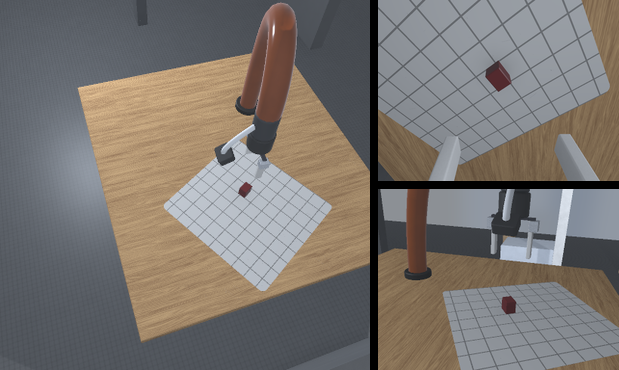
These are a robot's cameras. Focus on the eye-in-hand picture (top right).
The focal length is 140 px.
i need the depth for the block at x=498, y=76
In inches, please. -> Close to 8.3 inches.
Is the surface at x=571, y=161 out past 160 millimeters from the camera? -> No
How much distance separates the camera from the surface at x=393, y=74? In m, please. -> It's about 0.242 meters away.
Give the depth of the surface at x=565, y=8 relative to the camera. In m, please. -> I'd estimate 0.201 meters.
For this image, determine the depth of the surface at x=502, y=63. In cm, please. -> Maybe 23.8 centimeters.
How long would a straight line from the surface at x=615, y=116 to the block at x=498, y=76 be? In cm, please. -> Close to 28.1 centimeters.
